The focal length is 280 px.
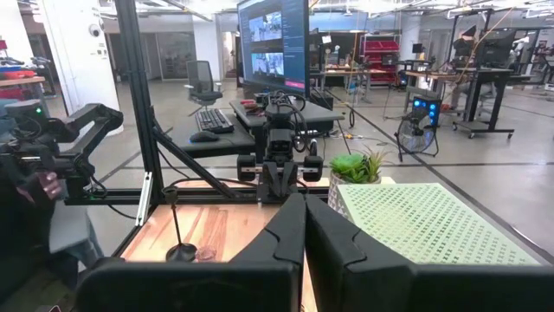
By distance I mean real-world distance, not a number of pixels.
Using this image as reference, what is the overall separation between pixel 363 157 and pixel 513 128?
505.7 cm

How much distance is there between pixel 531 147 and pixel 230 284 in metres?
4.883

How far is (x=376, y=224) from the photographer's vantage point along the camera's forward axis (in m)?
0.479

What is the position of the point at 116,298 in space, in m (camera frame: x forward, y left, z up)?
(0.036, 0.021, -0.018)

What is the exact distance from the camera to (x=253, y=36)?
4.532ft

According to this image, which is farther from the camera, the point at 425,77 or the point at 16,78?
the point at 425,77

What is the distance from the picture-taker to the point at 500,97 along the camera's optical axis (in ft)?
13.116

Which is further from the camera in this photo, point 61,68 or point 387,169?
point 61,68

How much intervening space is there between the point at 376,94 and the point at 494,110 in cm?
205.5

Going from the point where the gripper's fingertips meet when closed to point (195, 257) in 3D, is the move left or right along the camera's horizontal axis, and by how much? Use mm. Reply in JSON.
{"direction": "left", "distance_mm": 192}

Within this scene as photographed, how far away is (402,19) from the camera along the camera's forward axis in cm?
484.8

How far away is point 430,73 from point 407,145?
1.855 metres

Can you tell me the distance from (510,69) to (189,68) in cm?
472.3

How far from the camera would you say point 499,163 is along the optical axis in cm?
315.9

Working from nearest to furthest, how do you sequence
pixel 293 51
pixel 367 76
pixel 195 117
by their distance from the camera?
1. pixel 293 51
2. pixel 195 117
3. pixel 367 76

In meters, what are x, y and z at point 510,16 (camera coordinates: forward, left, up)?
(4.259, -3.550, 2.150)

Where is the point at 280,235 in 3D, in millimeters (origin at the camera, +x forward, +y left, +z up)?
(71, -1, -20)

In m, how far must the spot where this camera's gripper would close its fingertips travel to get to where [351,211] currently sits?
0.432

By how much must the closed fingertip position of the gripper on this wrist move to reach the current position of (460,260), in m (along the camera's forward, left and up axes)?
(0.284, -0.248, -0.127)

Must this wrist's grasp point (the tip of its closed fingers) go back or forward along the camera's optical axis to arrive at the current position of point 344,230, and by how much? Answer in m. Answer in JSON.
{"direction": "back", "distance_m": 0.036}

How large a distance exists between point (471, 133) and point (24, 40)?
6429 millimetres

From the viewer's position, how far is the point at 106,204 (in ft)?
2.747

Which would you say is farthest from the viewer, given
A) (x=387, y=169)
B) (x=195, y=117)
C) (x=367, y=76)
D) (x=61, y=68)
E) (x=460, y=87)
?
(x=367, y=76)

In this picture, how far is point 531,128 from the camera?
4.382 m

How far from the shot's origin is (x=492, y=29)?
398.7 centimetres

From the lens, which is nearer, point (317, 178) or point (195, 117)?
point (317, 178)

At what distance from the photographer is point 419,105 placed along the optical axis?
3818 millimetres
